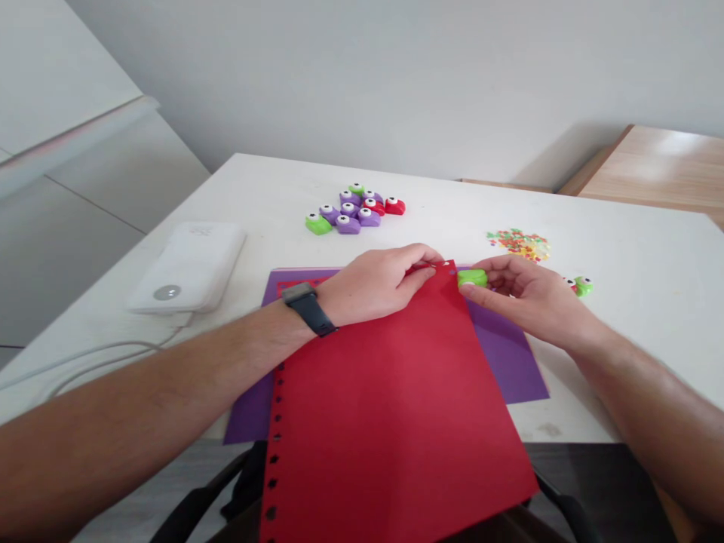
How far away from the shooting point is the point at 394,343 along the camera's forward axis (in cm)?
25.5

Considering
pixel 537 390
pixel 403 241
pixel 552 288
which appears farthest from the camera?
pixel 403 241

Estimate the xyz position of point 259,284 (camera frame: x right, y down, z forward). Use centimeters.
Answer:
(-11.5, 2.0, 31.9)

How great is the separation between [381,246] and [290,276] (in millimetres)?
129

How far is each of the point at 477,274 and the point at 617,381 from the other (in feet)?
0.548

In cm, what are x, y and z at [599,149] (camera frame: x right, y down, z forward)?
(76.8, -53.6, 59.3)

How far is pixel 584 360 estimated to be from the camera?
0.543ft

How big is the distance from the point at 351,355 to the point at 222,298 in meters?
0.169

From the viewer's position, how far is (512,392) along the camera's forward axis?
0.709ft

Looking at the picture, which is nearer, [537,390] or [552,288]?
[552,288]

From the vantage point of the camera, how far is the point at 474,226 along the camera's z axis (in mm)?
354

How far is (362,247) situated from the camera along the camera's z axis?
1.129 feet

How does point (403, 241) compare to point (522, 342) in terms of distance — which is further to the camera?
point (403, 241)

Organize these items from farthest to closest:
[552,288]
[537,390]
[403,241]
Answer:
[403,241] → [537,390] → [552,288]

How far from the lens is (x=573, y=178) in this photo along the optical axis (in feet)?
2.304

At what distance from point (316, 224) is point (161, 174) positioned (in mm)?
540

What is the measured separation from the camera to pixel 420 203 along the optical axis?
15.43 inches

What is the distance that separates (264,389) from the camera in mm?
248

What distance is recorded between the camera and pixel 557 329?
16.5cm

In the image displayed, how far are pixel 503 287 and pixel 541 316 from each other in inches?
3.48

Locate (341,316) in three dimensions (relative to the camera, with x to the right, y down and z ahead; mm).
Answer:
(-15, 50, 211)

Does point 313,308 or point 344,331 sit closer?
point 313,308

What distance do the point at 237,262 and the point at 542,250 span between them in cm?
43.4
